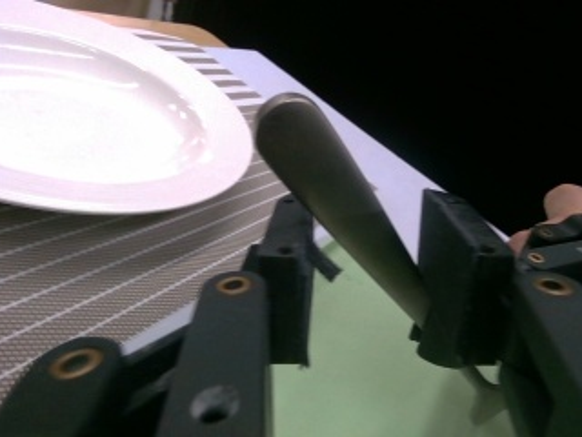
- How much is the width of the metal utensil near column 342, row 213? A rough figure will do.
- Around 13 millimetres, I'd say.
